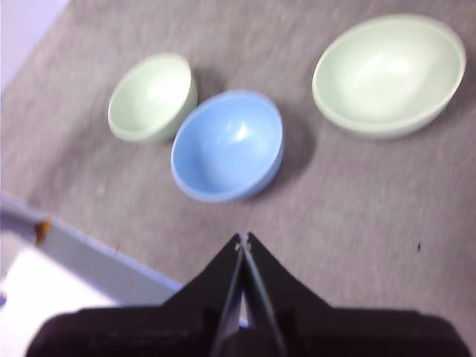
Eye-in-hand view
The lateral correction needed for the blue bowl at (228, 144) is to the left.
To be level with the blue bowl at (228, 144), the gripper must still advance 303 millimetres.
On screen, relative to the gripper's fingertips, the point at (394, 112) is higher.
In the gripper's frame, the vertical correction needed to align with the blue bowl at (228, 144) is 45 millimetres down.
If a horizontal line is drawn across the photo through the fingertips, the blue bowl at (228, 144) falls above it.
